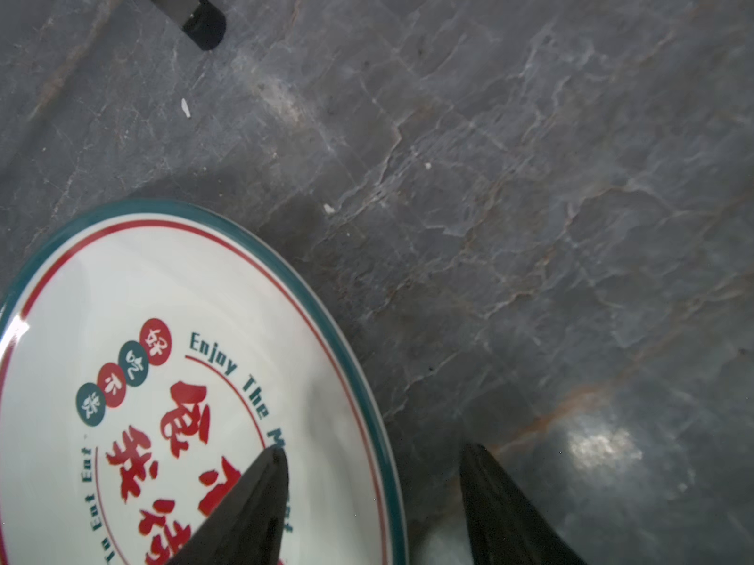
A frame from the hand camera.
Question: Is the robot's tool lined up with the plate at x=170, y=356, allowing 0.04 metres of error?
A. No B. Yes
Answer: A. No

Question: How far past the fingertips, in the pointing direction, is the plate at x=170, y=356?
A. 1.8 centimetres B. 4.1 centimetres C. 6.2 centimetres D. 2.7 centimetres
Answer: B. 4.1 centimetres

